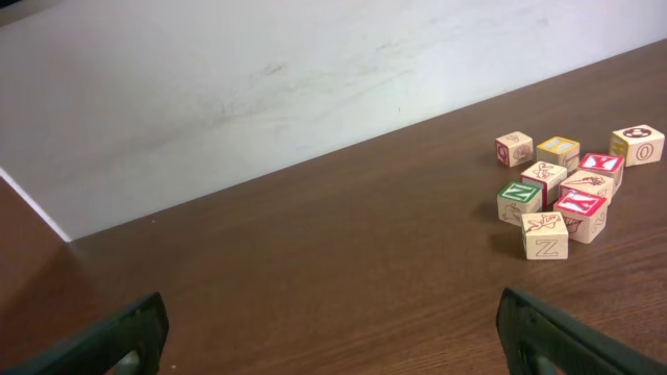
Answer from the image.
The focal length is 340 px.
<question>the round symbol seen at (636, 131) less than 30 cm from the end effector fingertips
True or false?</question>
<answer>False.</answer>
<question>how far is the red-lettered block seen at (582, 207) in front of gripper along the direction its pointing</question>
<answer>17.5 cm.</answer>
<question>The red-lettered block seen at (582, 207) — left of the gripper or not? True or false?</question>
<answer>False.</answer>
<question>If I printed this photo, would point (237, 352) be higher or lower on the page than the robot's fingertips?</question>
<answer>Lower.</answer>
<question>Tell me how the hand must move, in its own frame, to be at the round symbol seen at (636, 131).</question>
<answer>Right 31.3 cm, down 2.8 cm, forward 26.8 cm.</answer>
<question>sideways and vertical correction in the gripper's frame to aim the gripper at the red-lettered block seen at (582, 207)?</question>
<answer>Right 20.7 cm, down 6.6 cm.</answer>
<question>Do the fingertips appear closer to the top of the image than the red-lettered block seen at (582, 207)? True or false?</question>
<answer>False.</answer>
